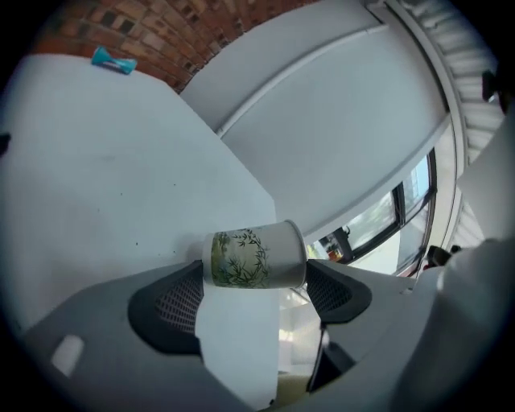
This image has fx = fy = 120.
From the image, the width of the cup @ (256,258) is estimated at 49mm.
The camera sees the cup @ (256,258) at a depth of 83mm.
